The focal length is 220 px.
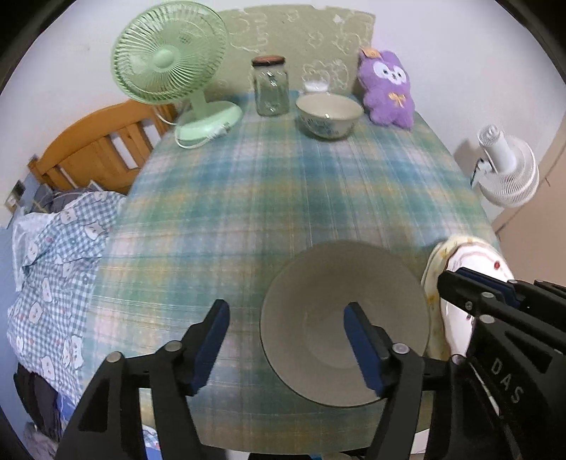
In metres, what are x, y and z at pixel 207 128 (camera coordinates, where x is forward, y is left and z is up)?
(0.401, 0.169, 0.258)

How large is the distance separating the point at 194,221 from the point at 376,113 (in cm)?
44.9

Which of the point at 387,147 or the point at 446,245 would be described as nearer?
the point at 446,245

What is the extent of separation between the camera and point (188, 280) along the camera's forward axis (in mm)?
253

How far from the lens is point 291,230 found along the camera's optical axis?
0.283 meters

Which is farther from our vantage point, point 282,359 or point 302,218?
point 302,218

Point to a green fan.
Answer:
[170,57]

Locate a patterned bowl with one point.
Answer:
[329,114]

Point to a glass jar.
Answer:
[270,88]

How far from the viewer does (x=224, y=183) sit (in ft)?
1.087

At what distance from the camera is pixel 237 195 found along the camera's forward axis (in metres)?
0.317

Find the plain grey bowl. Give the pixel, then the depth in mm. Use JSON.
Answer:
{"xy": [318, 312], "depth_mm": 163}

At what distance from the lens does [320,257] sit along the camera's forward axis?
0.171 metres

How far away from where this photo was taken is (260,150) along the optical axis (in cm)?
37.0

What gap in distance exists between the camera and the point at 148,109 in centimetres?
45.0

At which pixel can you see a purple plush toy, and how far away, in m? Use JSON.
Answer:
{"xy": [387, 93], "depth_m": 0.362}

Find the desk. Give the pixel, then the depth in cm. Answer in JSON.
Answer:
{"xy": [283, 197], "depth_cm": 31.0}

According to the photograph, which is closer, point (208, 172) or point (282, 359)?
point (282, 359)

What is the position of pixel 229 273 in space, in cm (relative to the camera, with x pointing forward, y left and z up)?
(25.7, 6.8, -3.2)

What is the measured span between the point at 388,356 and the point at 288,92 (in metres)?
0.509

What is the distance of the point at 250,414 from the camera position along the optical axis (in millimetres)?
177

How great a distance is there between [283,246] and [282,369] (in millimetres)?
165

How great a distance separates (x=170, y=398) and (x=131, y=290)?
0.884 ft
